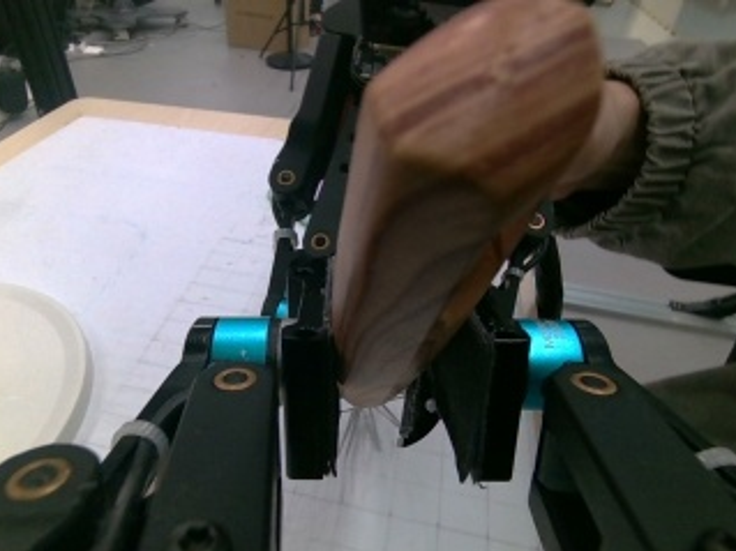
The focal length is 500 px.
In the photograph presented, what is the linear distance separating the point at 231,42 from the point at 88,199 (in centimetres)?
268.2

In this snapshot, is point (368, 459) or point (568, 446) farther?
point (368, 459)

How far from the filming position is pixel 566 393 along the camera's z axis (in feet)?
0.23

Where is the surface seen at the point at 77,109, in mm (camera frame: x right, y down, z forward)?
(-369, -211, 608)

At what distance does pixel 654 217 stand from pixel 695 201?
0.65 inches

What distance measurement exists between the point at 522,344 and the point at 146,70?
8.917 feet

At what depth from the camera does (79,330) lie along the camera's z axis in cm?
30.5

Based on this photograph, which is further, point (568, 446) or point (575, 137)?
point (568, 446)

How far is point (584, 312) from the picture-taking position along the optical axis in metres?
1.29

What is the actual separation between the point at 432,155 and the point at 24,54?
150.6 cm

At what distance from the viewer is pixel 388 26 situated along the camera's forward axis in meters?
0.16

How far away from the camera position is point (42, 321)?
0.31 metres

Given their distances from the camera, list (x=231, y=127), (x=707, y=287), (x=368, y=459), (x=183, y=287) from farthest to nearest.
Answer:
(x=707, y=287)
(x=231, y=127)
(x=183, y=287)
(x=368, y=459)

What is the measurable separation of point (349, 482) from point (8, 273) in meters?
0.30

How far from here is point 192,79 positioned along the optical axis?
229.9cm

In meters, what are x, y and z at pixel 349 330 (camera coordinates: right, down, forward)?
(-0.003, 0.008, 0.077)

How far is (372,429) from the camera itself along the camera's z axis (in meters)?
0.28

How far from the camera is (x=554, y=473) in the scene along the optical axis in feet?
0.25

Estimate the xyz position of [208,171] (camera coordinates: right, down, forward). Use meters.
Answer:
(-0.161, -0.105, 0.494)

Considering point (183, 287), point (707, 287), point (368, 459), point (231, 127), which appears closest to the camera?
point (368, 459)

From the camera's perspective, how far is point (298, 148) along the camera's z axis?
0.15m

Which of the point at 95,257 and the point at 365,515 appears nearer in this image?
the point at 365,515

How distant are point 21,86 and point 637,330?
7.523 ft
